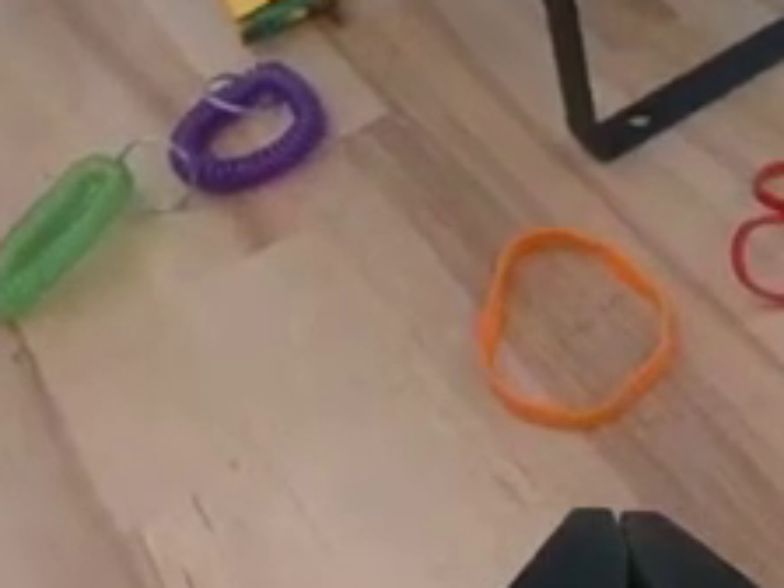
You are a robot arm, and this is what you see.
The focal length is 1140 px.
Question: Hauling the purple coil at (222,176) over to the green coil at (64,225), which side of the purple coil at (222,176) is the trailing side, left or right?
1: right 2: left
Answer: 1

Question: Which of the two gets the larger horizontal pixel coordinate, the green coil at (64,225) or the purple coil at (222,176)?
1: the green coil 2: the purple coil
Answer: 2

